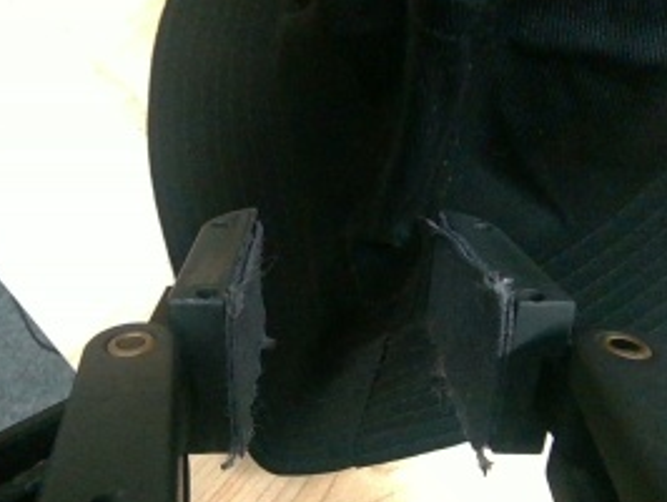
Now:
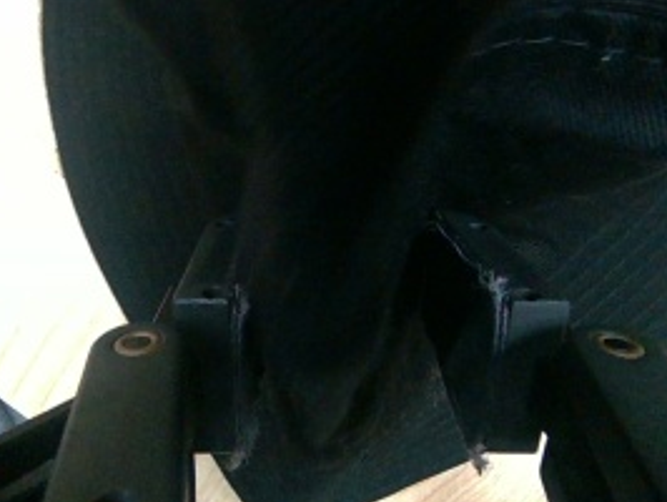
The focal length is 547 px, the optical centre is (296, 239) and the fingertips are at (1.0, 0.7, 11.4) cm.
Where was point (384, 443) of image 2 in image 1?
[380, 404]
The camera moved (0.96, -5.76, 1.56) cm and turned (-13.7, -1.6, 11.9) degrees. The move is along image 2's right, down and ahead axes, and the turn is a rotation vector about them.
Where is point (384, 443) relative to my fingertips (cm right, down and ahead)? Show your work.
In image 1: (380, 404)
Lens distortion: small
Without the rotation = (380, 404) rotated by (13.7, 1.6, -11.9) degrees = (410, 248)
Parallax in y = 248 − 443 = -195 px
Pixels from centre = 248 − 239 = 9 px
Depth = (focal length × move down − pixels from centre × move ahead) ÷ parallax = (547 × (-5.76) − 9 × 1.56) ÷ (-195) = (-3150.72 − 14.04) ÷ (-195) = -3164.76 ÷ (-195) = 16.2 cm
Right of the camera = (x − centre x) × depth ÷ focal length = (384 − 296) × 16.2 ÷ 547 = 2.6 cm
Down from the camera = (y − centre y) × depth ÷ focal length = (443 − 239) × 16.2 ÷ 547 = 6.0 cm
From the fingertips = (right, down, depth) − fingertips = (2.6, 6.0, 16.2) − (1.0, 0.7, 11.4) = (1.6, 5.3, 4.8) cm
Between the fingers? no
